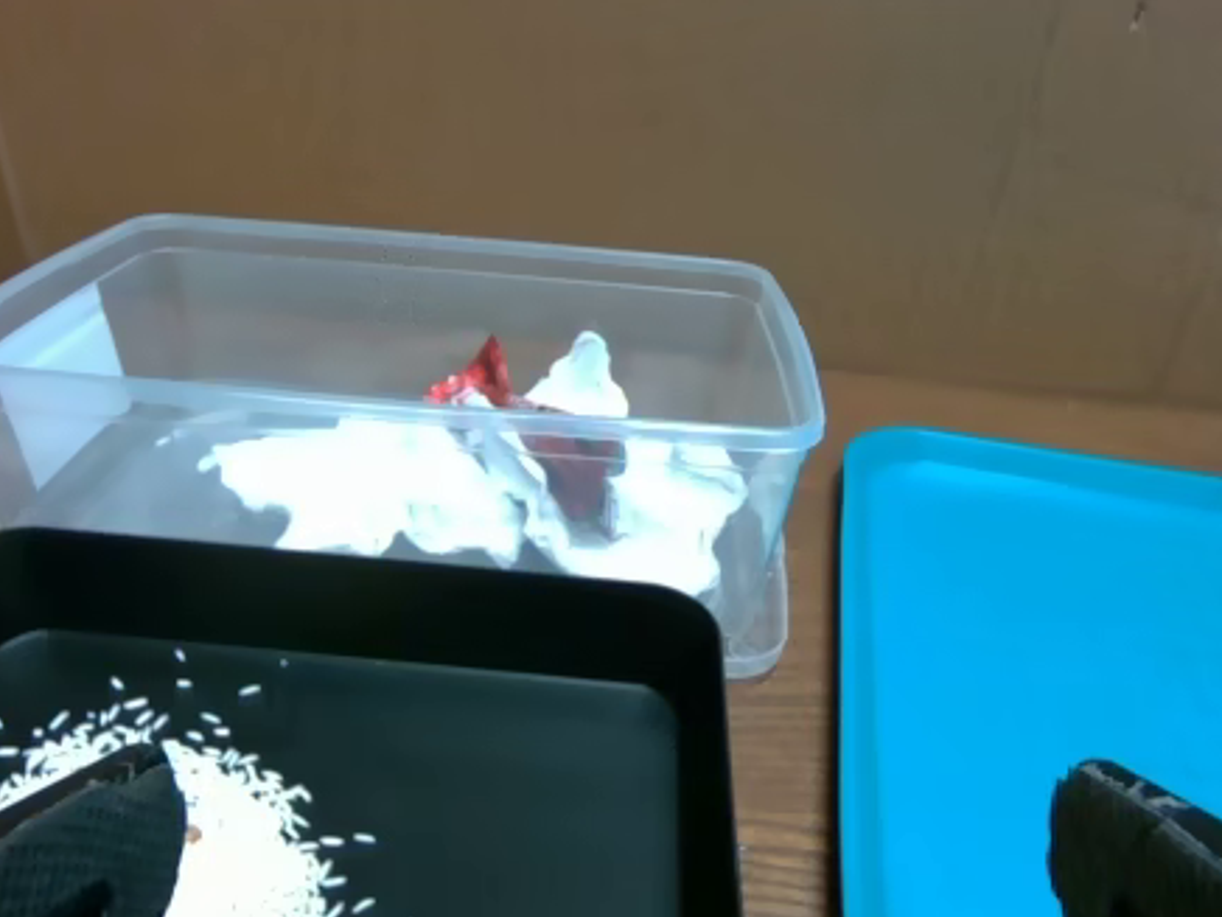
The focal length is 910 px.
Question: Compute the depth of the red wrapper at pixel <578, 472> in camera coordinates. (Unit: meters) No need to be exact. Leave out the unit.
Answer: 0.31

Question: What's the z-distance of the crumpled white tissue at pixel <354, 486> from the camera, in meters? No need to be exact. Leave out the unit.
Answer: 0.32

